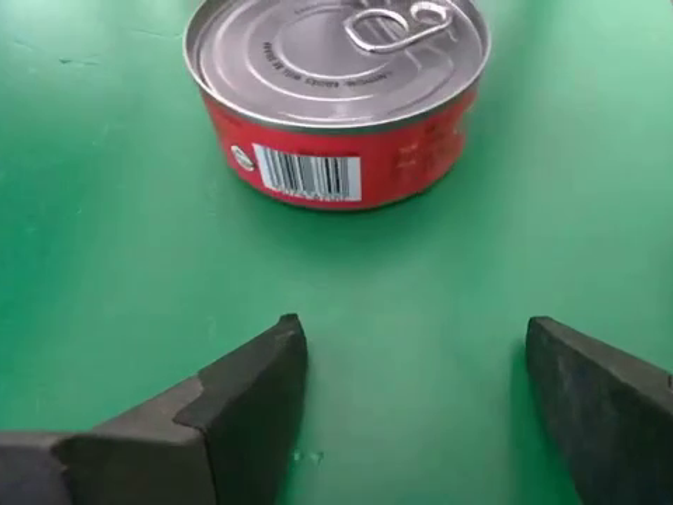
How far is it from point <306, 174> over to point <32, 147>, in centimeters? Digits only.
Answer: 9.8
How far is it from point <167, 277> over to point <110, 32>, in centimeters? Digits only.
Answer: 12.1
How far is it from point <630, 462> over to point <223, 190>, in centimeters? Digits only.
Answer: 12.1
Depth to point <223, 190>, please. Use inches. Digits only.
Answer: 5.6
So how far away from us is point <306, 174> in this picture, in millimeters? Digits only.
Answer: 119
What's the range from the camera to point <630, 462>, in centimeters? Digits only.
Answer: 6.6
